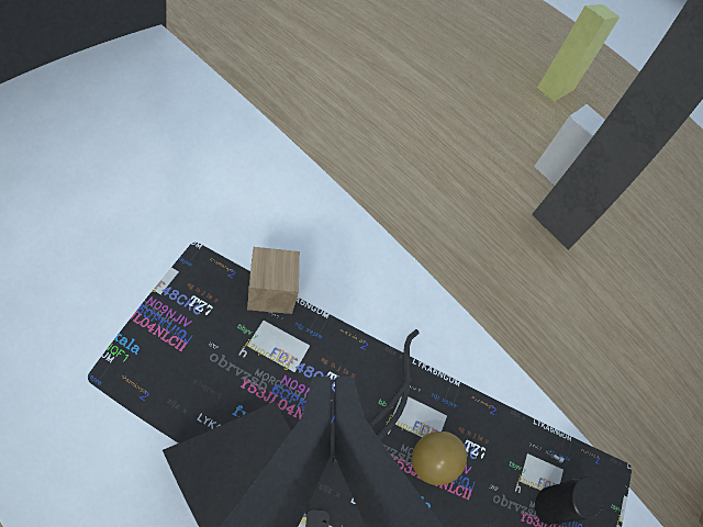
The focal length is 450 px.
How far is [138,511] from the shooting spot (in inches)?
13.84

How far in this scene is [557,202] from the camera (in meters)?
1.663

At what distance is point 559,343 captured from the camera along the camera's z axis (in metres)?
1.461

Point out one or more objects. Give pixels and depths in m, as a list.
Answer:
- box [226,462]: 0.367 m
- ball [438,458]: 0.403 m
- key [315,518]: 0.389 m
- bolt [555,457]: 0.478 m
- cylinder [569,501]: 0.392 m
- block [274,280]: 0.468 m

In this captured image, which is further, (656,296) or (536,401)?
(656,296)

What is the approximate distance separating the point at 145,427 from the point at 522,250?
1536 millimetres

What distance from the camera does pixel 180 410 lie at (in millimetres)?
417

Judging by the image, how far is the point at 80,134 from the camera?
57.7 cm

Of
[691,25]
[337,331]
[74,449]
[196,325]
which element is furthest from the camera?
[691,25]

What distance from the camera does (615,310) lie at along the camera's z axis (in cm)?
162.4

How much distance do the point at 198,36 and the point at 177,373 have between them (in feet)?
6.660

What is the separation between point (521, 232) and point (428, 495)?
1457 millimetres

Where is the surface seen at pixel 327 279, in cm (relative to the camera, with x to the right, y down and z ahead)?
(-2.9, 1.9, 54.8)

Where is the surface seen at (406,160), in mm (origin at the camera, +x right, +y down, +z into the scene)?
(222, -408, 1764)

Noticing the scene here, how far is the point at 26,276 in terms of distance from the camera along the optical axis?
1.452 ft

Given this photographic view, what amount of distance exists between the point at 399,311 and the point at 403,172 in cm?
124.8

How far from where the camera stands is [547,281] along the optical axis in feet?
5.260

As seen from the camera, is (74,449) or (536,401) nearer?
(74,449)
